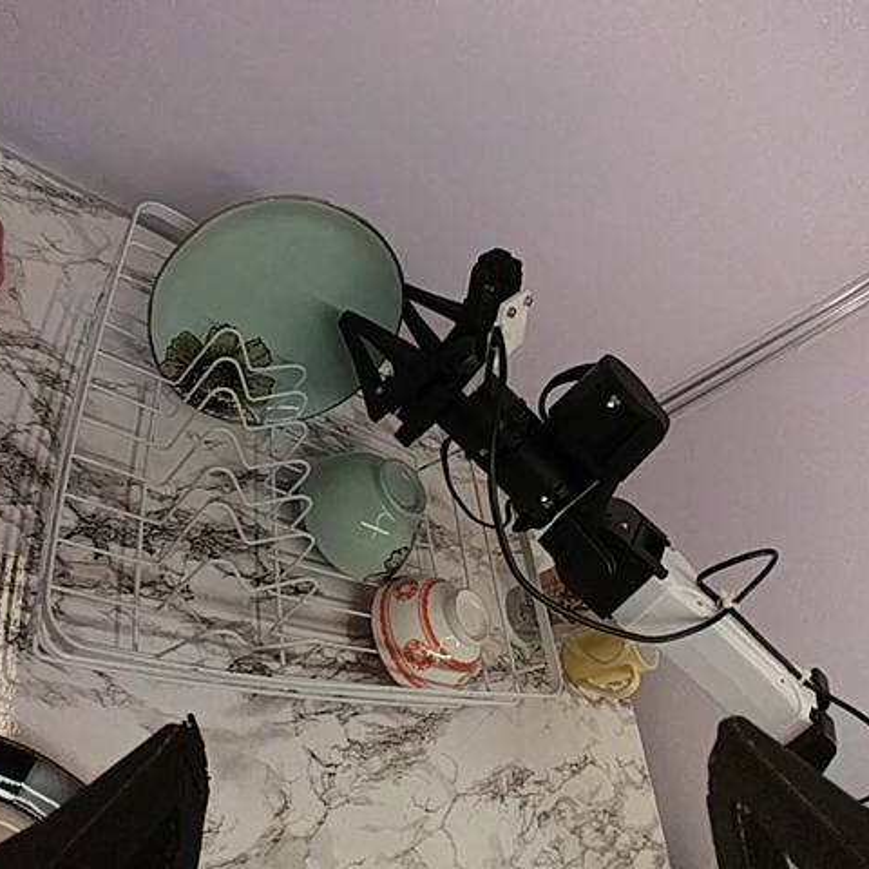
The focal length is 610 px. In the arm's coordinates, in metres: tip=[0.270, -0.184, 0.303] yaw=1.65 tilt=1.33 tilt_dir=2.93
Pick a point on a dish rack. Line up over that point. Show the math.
Dish rack: at (187, 574)
Spot straight below the gripper: (40, 801)
Offset right in the image ≈ 0.061 m
Offset up in the image ≈ 0.182 m
Image right, in the arm's axes = (cos(yaw), sin(yaw)) = (cos(1.65), sin(1.65)) = (-0.079, 0.997)
Image up, in the arm's axes = (-sin(yaw), cos(yaw)) = (-0.997, -0.079)
Move = offset right × image right + offset up × image up = 0.061 × (-0.079, 0.997) + 0.182 × (-0.997, -0.079) = (-0.186, 0.046) m
New position = tip + move = (0.270, -0.184) + (-0.186, 0.046) = (0.084, -0.138) m
Length of the move = √((-0.186)² + 0.046²) = 0.192 m
Already lined up (within 0.02 m)? 0.192 ≥ 0.02, so no
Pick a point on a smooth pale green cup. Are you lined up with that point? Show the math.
Smooth pale green cup: at (362, 520)
Spot straight below the gripper: (40, 801)
Offset right in the image ≈ 0.160 m
Offset up in the image ≈ 0.255 m
Image right, in the arm's axes = (cos(yaw), sin(yaw)) = (cos(1.65), sin(1.65)) = (-0.079, 0.997)
Image up, in the arm's axes = (-sin(yaw), cos(yaw)) = (-0.997, -0.079)
Move = offset right × image right + offset up × image up = 0.160 × (-0.079, 0.997) + 0.255 × (-0.997, -0.079) = (-0.267, 0.139) m
New position = tip + move = (0.270, -0.184) + (-0.267, 0.139) = (0.003, -0.045) m
Length of the move = √((-0.267)² + 0.139²) = 0.301 m
Lined up (within 0.02 m)? 0.301 ≥ 0.02, so no
